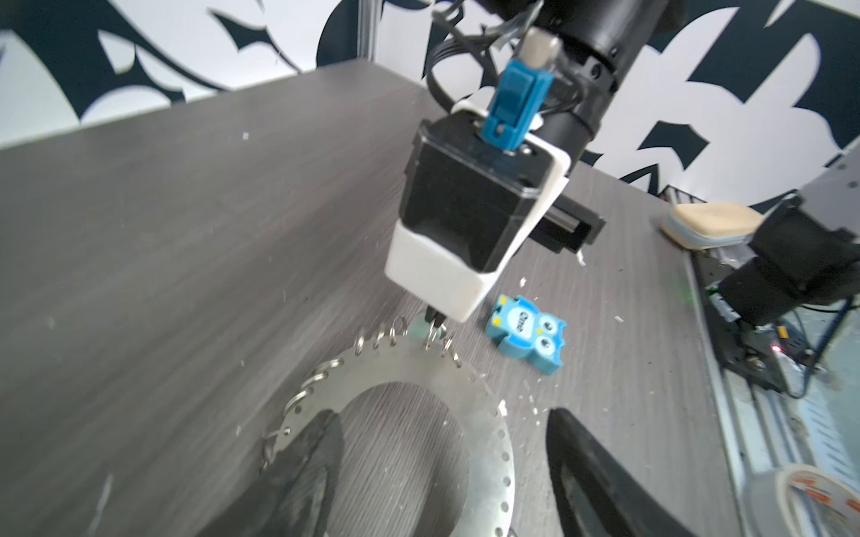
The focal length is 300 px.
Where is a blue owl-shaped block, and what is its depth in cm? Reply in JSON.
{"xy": [524, 330], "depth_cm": 27.1}
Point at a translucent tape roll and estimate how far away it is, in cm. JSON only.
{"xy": [768, 489], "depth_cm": 23.2}
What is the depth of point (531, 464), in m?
0.218
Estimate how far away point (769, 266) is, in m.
0.332
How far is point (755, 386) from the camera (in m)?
0.320
